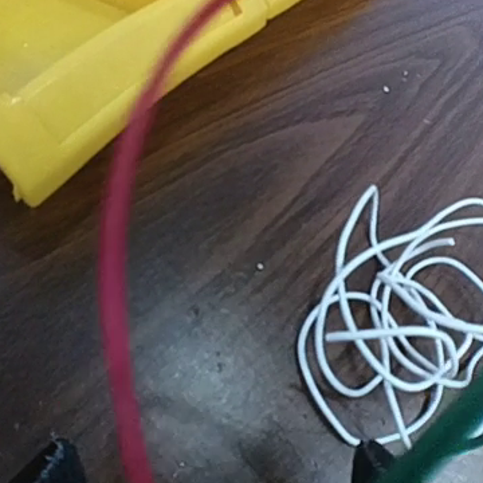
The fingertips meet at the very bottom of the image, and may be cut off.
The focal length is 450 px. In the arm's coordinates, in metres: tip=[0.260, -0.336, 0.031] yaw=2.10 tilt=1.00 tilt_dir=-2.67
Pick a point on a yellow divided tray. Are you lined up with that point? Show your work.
Yellow divided tray: pixel (28, 11)
Spot straight below the gripper: (208, 471)
Offset right in the picture ≈ -0.096 m
Offset up in the picture ≈ 0.194 m
Picture right, in the arm's axes = (cos(yaw), sin(yaw)) = (cos(2.10), sin(2.10)) = (-0.505, 0.863)
Picture up, in the arm's axes = (-sin(yaw), cos(yaw)) = (-0.863, -0.505)
Move = offset right × picture right + offset up × picture up = -0.096 × (-0.505, 0.863) + 0.194 × (-0.863, -0.505) = (-0.119, -0.181) m
New position = tip + move = (0.260, -0.336) + (-0.119, -0.181) = (0.141, -0.517) m
Length of the move = √((-0.119)² + (-0.181)²) = 0.217 m
Lined up (within 0.02 m)? 0.217 ≥ 0.02, so no
